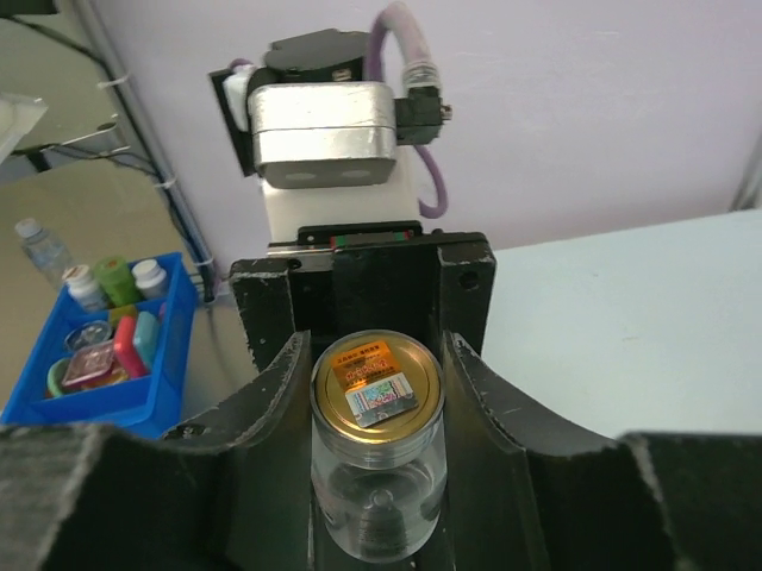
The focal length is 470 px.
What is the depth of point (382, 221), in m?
0.190
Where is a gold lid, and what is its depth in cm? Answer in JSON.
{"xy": [419, 365], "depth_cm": 13.7}
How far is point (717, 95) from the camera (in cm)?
75.6
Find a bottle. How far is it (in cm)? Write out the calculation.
Pixel: (43, 246)
Edge pixels: (32, 261), (58, 238)
Apparent span = sqrt((58 - 32)^2 + (261 - 238)^2) = 35 px
Real span: about 5.8 cm
Depth = focal length * real span / apparent span = 470 * 5.8 / 35 = 77.9 cm
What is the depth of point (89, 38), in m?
0.571
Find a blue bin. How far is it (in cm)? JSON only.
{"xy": [144, 416], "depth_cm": 55.7}
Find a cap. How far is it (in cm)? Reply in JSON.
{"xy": [27, 226], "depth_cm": 75.0}
